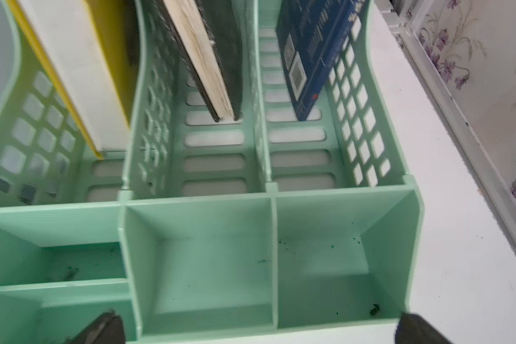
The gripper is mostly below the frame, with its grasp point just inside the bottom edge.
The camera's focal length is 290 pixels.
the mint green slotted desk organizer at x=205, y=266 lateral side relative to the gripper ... left
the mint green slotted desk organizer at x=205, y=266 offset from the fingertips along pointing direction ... 3.4 inches
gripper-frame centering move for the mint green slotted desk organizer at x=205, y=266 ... 1.3 inches to the left and 2.3 inches down
